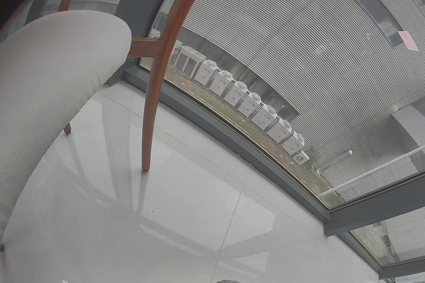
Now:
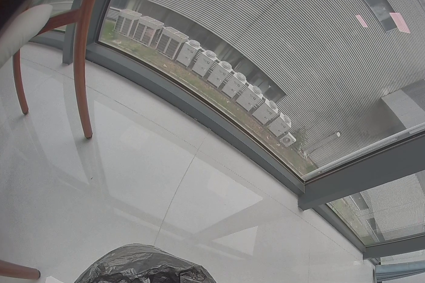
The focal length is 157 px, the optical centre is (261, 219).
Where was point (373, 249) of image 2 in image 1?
[388, 269]
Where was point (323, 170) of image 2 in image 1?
[346, 198]
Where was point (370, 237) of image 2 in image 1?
[385, 258]
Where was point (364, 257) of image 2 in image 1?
[380, 278]
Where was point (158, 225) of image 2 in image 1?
[213, 255]
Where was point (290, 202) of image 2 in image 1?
[315, 228]
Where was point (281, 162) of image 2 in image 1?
[309, 192]
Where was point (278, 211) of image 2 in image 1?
[307, 238]
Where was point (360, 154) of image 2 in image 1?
[381, 186]
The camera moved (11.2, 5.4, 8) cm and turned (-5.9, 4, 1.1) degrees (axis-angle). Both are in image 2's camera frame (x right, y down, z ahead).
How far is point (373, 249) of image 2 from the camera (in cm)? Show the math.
Match in image 1: (388, 269)
Lens distortion: too large to triangulate
Depth ~ 161.9 cm
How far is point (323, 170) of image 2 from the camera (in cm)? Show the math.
Match in image 1: (346, 198)
Lens distortion: too large to triangulate
Depth ~ 84.9 cm
